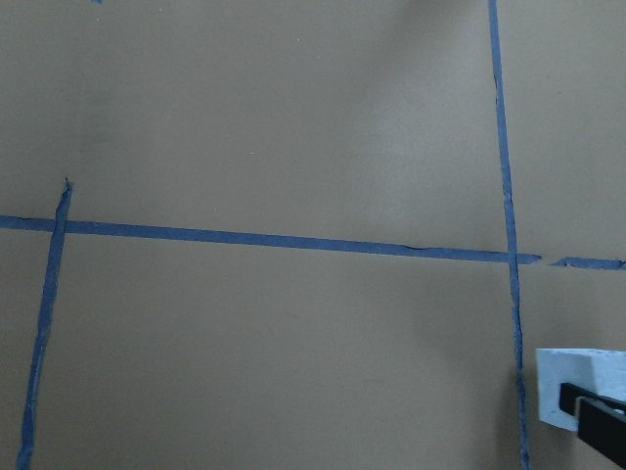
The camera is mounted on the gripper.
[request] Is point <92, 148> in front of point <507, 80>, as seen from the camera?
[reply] Yes.
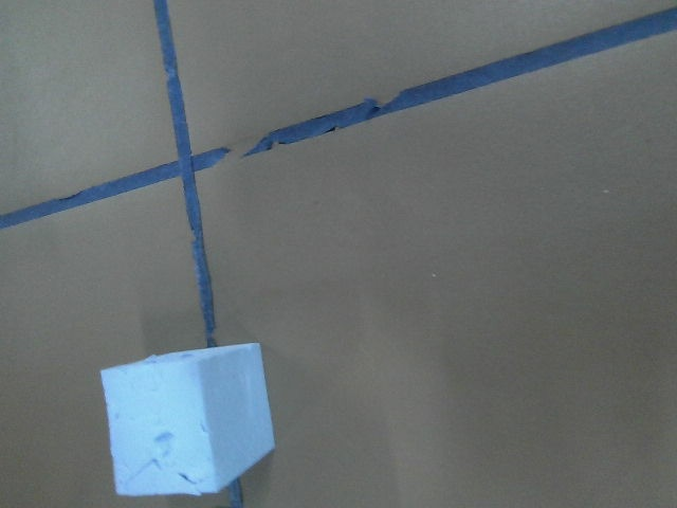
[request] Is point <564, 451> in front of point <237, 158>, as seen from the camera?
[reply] Yes.
